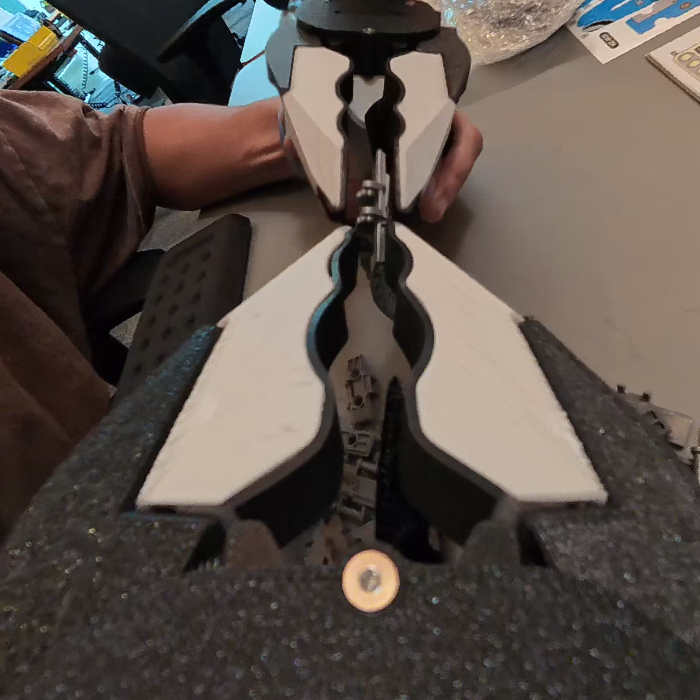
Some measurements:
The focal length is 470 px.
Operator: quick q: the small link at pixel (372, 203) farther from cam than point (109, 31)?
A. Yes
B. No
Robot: B
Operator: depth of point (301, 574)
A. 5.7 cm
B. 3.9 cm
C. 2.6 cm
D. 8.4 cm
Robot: A
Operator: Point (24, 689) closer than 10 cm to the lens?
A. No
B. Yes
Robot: B
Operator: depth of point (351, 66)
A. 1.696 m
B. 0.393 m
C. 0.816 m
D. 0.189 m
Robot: D
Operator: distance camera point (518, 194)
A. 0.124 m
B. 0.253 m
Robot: B
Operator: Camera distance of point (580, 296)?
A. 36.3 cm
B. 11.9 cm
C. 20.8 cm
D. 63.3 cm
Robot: C
